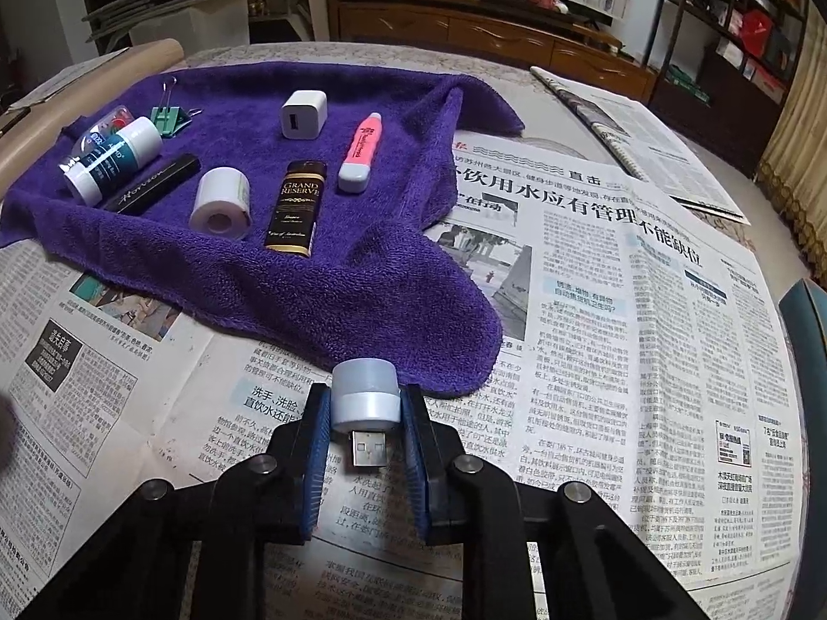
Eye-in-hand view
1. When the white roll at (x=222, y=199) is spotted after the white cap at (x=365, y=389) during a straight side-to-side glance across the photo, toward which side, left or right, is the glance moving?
left
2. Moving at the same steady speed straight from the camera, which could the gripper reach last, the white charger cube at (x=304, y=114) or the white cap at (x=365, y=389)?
the white charger cube
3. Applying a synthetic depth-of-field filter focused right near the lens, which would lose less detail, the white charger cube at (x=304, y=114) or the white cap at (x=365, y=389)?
the white cap
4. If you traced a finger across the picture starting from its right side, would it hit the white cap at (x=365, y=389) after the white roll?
no
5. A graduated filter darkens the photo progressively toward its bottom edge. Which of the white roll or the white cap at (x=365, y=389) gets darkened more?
the white cap
